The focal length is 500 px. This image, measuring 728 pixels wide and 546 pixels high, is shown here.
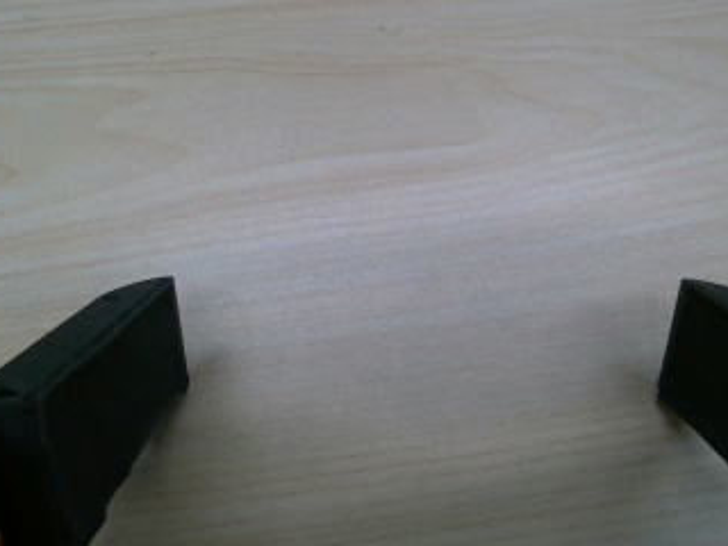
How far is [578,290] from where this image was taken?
0.109 metres

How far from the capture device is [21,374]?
6.5 centimetres

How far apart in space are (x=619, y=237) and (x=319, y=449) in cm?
8.3

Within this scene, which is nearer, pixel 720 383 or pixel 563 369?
pixel 720 383

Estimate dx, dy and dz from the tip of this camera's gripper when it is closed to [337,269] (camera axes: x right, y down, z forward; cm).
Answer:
(-1.9, -0.8, 0.1)

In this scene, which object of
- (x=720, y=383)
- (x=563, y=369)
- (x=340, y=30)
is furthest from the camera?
(x=340, y=30)

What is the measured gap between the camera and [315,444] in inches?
3.86

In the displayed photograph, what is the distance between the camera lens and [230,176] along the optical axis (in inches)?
4.97

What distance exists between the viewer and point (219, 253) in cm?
11.8

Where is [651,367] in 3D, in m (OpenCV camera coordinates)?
(0.061, 0.020, 0.103)

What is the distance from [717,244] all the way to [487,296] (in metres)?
0.056

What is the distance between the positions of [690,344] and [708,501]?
0.037m

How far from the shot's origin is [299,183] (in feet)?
0.408

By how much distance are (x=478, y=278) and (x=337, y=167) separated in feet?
0.149

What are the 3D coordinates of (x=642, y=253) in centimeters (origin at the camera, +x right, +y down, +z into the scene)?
(6.5, -0.4, 11.2)

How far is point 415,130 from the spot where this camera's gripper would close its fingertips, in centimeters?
4.8

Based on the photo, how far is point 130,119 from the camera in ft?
0.444

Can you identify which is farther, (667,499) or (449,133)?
(449,133)

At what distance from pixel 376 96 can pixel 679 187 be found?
0.081 m

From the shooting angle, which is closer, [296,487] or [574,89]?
[296,487]

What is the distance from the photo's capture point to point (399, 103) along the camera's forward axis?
0.439 ft

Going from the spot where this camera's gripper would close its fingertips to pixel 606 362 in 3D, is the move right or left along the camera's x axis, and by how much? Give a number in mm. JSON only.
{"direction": "right", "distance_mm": 38}

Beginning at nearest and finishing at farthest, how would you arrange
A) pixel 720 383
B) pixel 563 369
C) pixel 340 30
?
1. pixel 720 383
2. pixel 563 369
3. pixel 340 30

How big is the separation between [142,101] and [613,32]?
0.446 feet

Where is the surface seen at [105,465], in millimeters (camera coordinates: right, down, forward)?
(-38, 28, 73)

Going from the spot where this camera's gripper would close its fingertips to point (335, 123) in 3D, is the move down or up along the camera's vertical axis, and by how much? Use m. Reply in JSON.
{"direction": "up", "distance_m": 0.047}

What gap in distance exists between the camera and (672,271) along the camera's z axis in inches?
4.37
